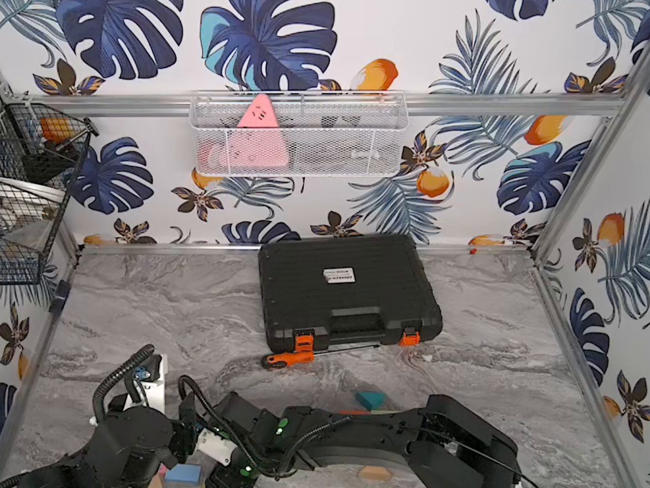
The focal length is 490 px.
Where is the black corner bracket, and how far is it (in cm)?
(64, 286), 116.3 cm
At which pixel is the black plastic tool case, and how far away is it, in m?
(322, 290), 1.085 m
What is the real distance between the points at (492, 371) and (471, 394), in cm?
7.7
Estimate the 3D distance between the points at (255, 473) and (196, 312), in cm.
46.6
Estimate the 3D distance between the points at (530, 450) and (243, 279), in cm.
70.0
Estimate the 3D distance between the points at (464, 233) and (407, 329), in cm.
39.7
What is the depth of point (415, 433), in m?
0.530
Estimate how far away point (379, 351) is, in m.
1.058
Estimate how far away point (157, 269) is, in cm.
120.4
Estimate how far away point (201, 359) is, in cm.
104.8
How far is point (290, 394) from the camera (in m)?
0.987
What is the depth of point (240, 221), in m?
1.222
